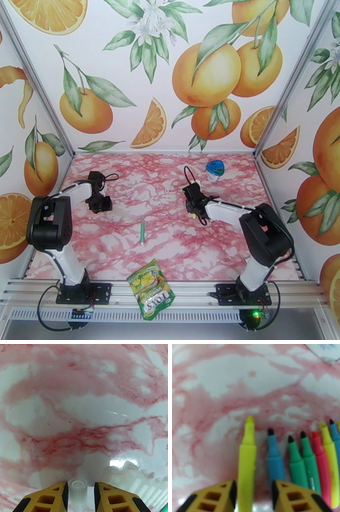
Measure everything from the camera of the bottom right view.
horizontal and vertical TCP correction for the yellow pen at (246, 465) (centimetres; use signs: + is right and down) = [-1.0, -1.0]
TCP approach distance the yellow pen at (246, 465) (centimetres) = 1.5
